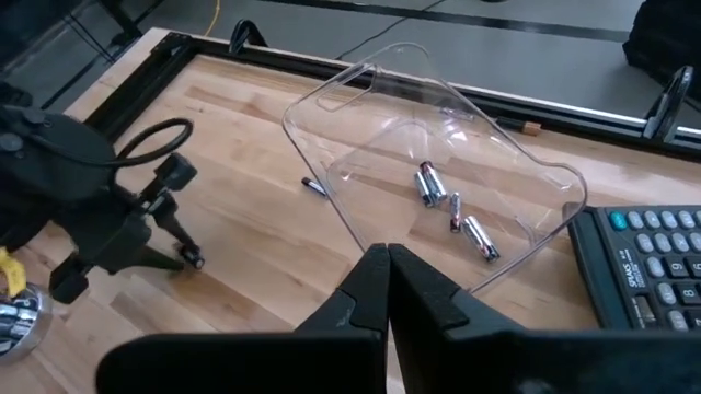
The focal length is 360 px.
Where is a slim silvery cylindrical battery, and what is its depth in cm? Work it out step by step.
Location: (473, 230)
Edges: (464, 219), (496, 258)
Span in pixels = √((496 − 464)² + (258 − 219)²) = 50 px
Physical span ≈ 5.1 cm
Distance = focal length × physical span / span in pixels = 360 × 5.1 / 50 = 36.7 cm
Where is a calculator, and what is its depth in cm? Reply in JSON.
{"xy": [636, 242], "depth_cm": 30.9}
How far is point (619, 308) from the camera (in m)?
0.282
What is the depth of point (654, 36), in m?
1.392
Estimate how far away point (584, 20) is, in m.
1.778
